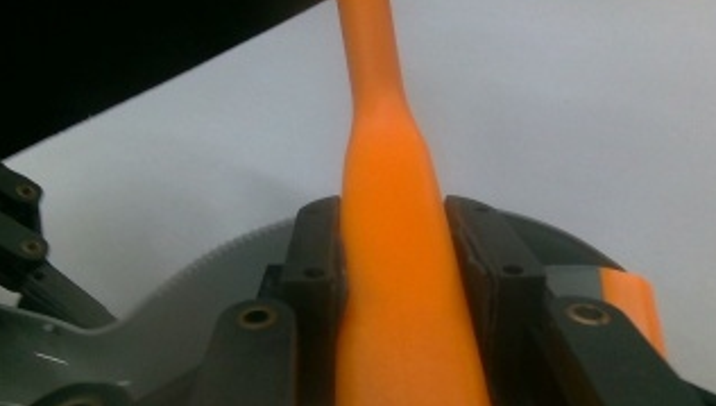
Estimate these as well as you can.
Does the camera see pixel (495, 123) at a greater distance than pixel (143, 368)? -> yes
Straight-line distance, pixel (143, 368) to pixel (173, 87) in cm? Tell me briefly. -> The Euclidean distance from pixel (143, 368) to pixel (173, 87) measures 26.9 cm.
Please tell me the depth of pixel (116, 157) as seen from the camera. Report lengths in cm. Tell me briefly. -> In this image, the depth of pixel (116, 157) is roughly 29.6 cm.
